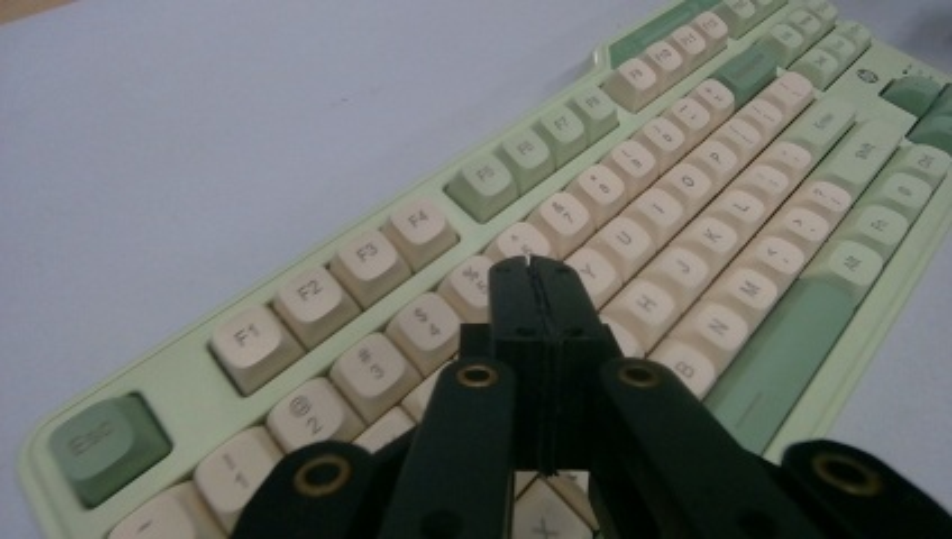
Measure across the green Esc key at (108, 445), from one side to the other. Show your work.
Physical size ≈ 1.9 cm
Edges: (85, 411), (132, 480)
Size in pixels = √((132 − 85)² + (480 − 411)²) = 83 px
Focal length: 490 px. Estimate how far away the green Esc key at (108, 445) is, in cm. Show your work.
Distance = focal length × physical size / size in pixels = 490 × 1.9 / 83 = 11.2 cm
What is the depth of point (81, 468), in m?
0.10
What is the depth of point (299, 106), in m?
0.23
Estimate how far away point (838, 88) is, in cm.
21.6
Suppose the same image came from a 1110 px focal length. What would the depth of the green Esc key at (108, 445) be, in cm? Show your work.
Distance = focal length × physical size / size in pixels = 1110 × 1.9 / 83 = 25.4 cm
